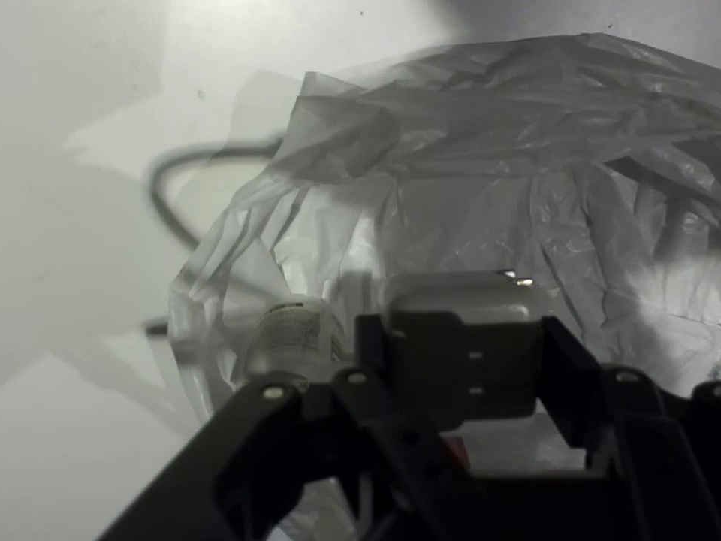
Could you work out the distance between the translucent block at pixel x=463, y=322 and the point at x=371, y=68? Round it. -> I'd say 13 cm.
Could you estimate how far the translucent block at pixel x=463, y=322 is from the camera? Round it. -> 15 cm, roughly.
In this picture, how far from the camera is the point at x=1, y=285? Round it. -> Approximately 27 cm.
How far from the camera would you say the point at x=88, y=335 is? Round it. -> Maybe 28 cm.
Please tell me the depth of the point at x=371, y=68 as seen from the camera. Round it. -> Maybe 24 cm.
